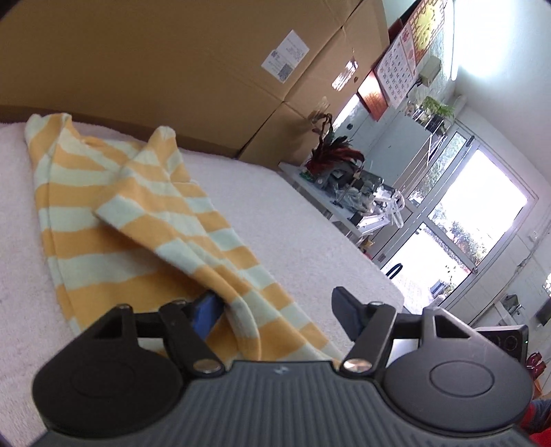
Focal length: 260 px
[request] Looking at this photo, what's the depth of the surface at (x=391, y=72), in mm? Just the number.
[reply] 738
[request] dist the surface at (x=472, y=264) to the surface at (x=320, y=254), in mm? Just the number.
[reply] 2237
[request] Distance to the surface at (x=472, y=264) exceeds distance to the surface at (x=320, y=254) by how much, in mm? Just the number.
[reply] 1483
